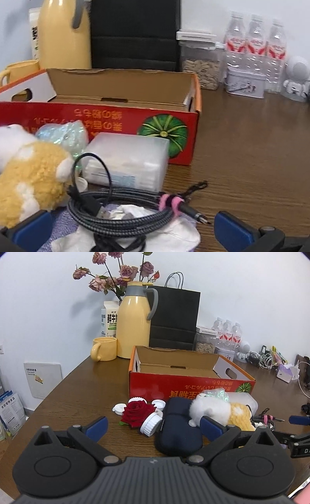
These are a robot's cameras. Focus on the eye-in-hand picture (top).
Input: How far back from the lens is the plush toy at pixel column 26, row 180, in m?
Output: 0.170 meters
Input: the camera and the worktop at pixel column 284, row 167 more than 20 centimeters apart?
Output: yep
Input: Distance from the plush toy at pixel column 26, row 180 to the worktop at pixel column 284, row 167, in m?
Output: 0.316 meters
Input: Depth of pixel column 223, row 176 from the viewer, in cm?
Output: 28.7 centimeters
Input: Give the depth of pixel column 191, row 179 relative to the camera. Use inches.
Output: 11.0 inches
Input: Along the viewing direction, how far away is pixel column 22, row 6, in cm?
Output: 79.3 centimeters
